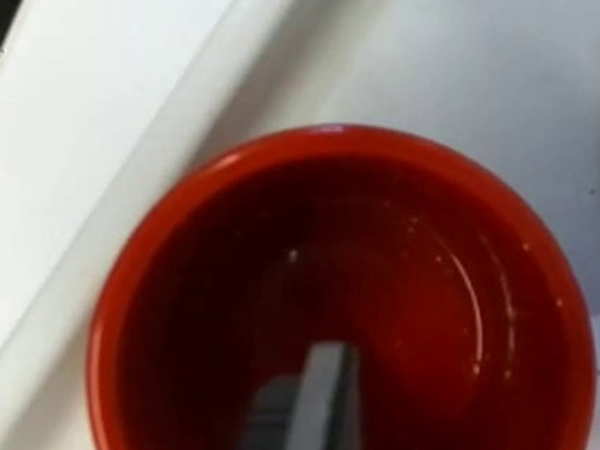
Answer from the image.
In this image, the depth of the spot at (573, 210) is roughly 26.9 centimetres.
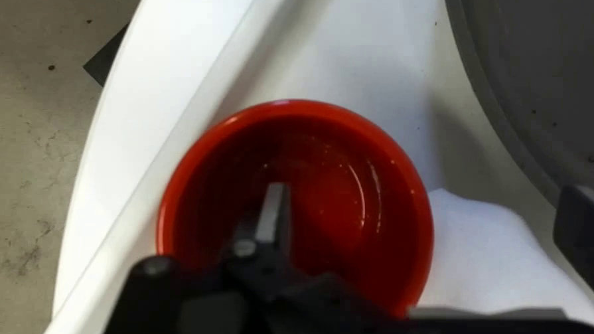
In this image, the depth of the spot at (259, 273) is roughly 10.9 centimetres.
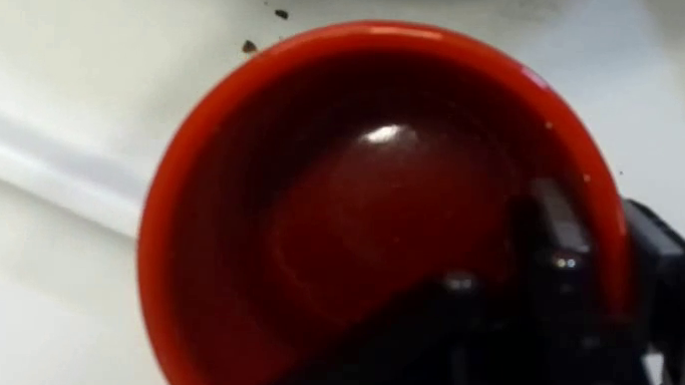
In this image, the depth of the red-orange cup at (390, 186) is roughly 19.8 centimetres.
